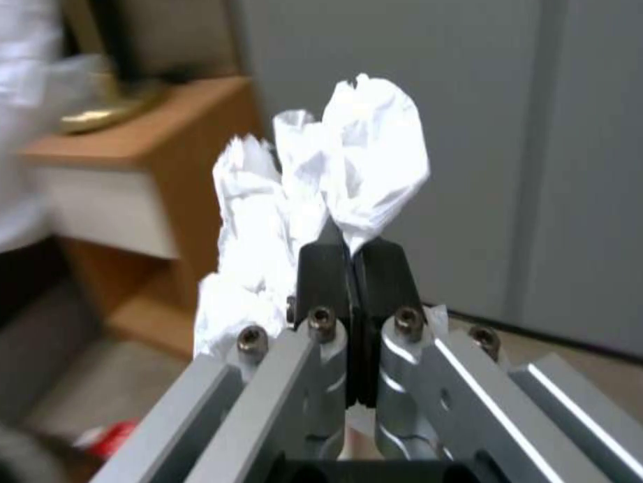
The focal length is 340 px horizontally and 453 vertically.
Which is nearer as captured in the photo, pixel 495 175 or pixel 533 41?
pixel 533 41

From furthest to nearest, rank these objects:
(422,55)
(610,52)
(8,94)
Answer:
(8,94), (422,55), (610,52)

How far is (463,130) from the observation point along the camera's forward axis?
1.999ft

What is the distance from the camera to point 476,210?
662 mm

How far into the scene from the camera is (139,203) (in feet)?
1.92

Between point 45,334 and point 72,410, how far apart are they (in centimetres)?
16.6

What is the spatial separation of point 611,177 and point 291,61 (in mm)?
589

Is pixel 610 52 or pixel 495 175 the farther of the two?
pixel 495 175

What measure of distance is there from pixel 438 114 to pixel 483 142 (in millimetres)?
88

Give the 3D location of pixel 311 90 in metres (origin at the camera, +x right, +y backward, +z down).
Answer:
(-0.022, -0.718, -0.239)

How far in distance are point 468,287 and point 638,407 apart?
1.032ft

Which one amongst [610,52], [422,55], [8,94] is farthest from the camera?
[8,94]

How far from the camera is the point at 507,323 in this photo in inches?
28.96

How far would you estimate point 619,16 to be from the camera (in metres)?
0.45

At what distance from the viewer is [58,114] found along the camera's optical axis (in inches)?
29.99

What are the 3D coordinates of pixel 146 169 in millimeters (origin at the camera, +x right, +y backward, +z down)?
(-280, -539, -86)

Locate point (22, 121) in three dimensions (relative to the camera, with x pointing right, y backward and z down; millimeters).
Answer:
(-637, -711, -191)

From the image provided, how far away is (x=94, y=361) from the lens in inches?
35.58

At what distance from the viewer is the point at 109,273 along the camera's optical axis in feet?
2.91

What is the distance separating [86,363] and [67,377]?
0.05 meters

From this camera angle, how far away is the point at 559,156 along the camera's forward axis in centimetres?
55.5

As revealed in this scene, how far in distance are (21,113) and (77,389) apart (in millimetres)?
508

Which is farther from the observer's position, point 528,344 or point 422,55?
point 528,344
